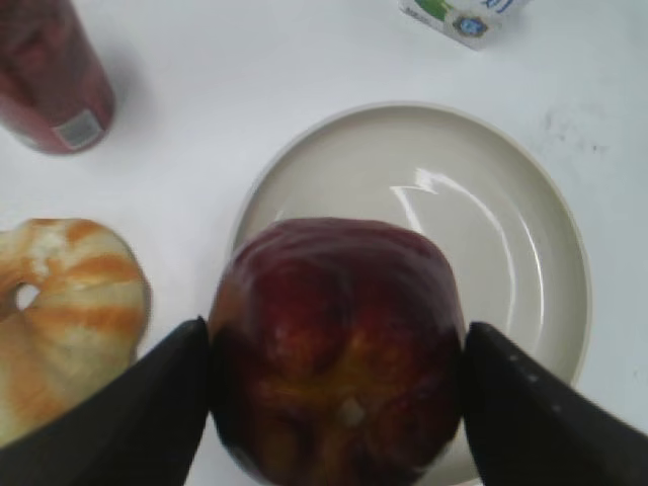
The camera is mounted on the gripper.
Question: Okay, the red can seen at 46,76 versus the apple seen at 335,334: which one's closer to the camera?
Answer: The apple

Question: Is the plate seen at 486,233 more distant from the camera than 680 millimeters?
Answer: No

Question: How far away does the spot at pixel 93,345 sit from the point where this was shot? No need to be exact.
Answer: Roughly 216 millimeters

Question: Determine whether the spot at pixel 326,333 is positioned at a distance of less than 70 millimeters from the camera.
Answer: No

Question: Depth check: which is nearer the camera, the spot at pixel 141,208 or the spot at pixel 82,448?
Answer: The spot at pixel 82,448

